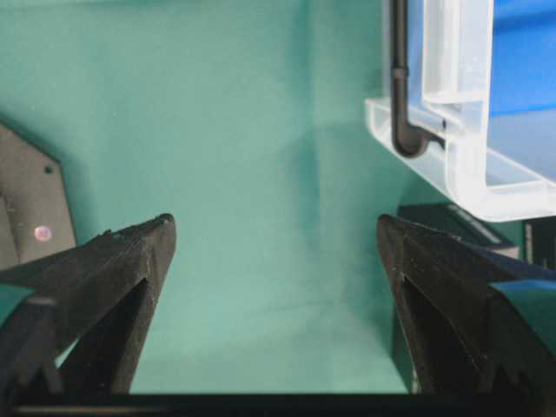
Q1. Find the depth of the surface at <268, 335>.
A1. From where the picture was taken, the surface at <268, 335> is about 449 millimetres away.

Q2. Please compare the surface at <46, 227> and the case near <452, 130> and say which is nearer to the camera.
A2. In this photo, of the surface at <46, 227> and the case near <452, 130>, the one closer to the camera is the case near <452, 130>.

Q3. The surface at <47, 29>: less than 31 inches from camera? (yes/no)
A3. yes

